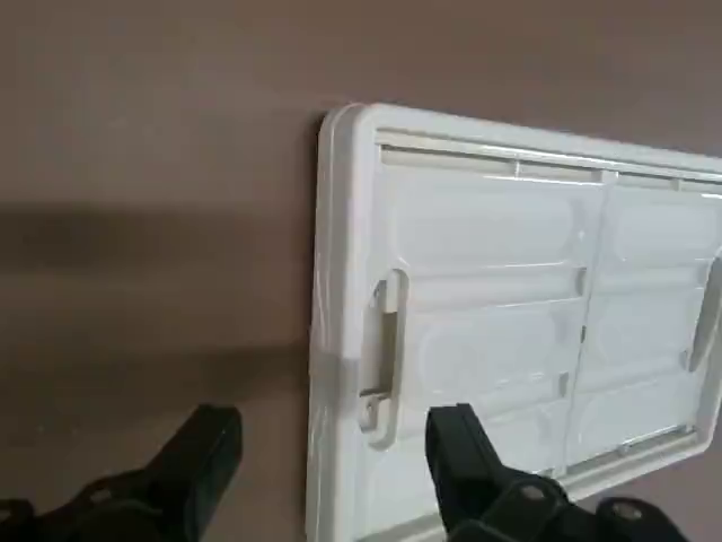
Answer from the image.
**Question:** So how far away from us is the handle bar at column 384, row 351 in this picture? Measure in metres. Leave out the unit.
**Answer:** 0.259

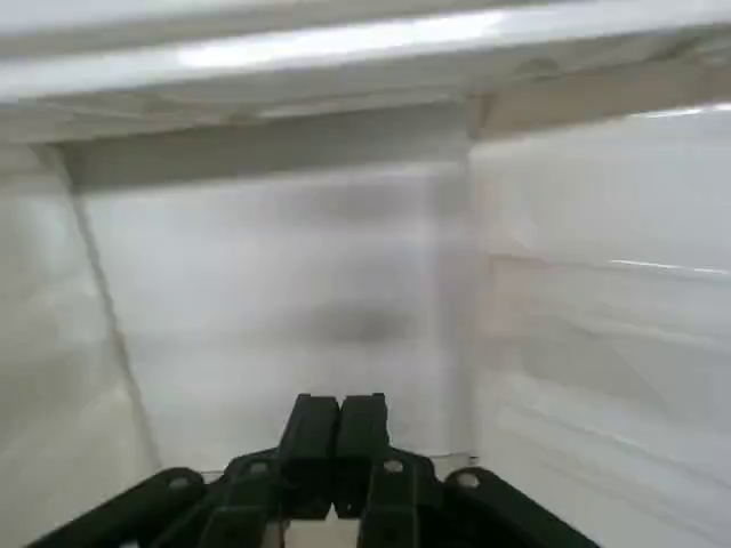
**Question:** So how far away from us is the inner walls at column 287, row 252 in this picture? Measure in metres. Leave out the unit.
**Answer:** 0.269

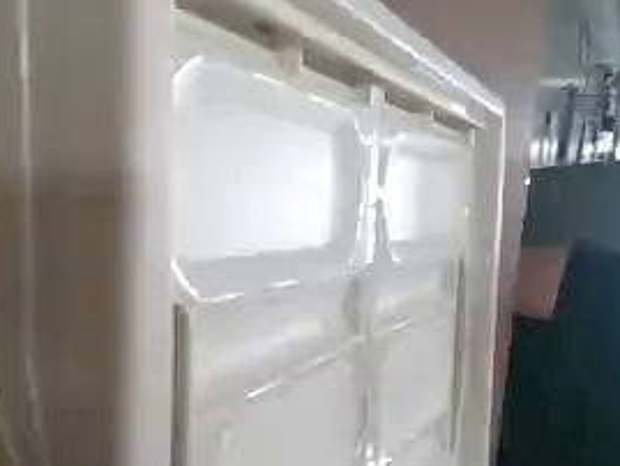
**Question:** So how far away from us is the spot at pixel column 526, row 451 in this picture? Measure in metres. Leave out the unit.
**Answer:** 1.341

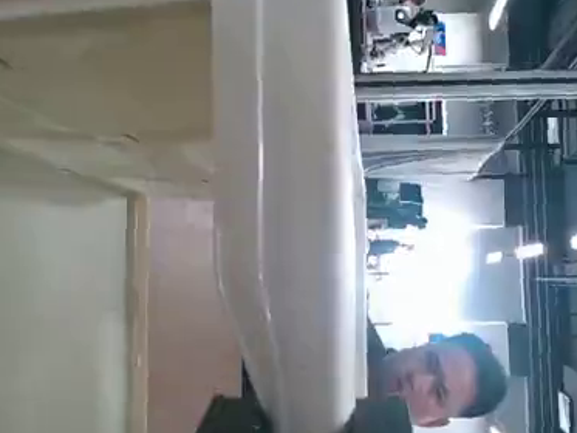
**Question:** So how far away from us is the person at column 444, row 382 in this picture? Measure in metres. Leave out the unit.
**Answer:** 1.238

